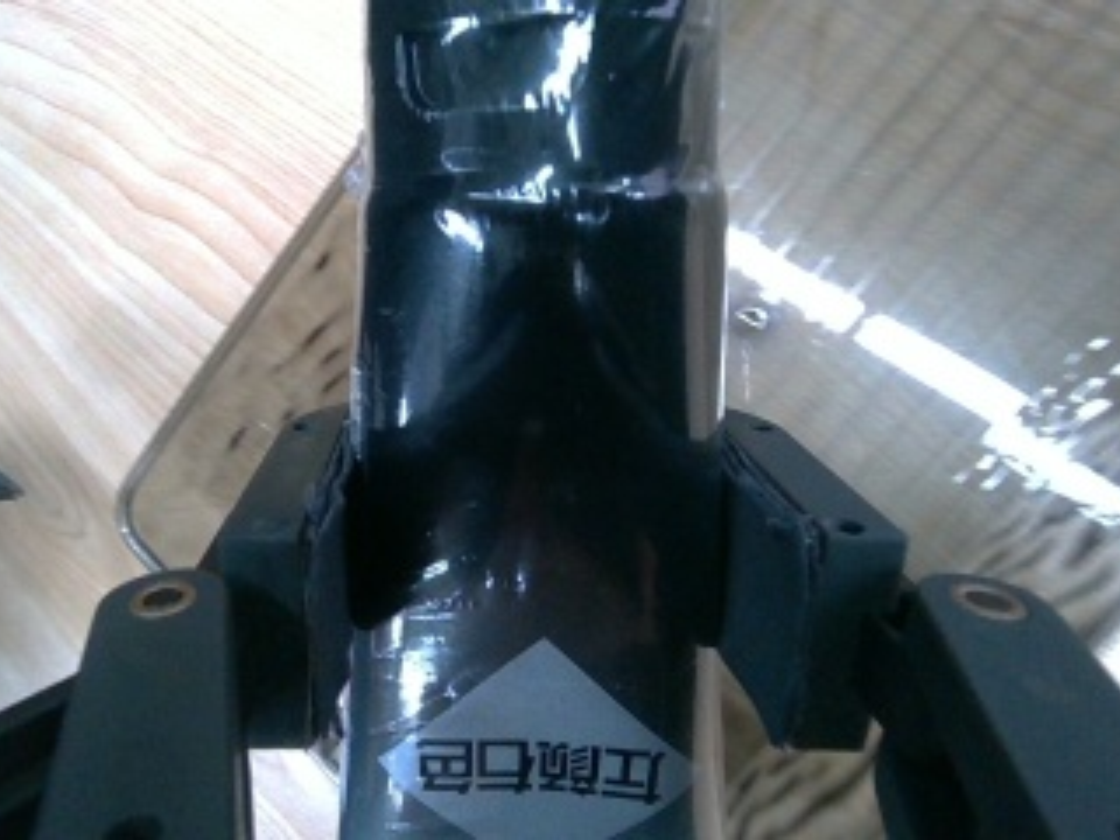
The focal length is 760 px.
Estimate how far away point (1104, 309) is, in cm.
17.3
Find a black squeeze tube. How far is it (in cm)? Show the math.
Position in the image: (537, 407)
Endpoints: (352, 418), (715, 421)
Size in pixels = sqrt((715 - 352)^2 + (421 - 418)^2) = 363 px
True size ≈ 4.0 cm
Distance from the camera = focal length * true size / size in pixels = 760 * 4.0 / 363 = 8.4 cm
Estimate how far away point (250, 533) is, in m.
0.071
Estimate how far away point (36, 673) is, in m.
0.292
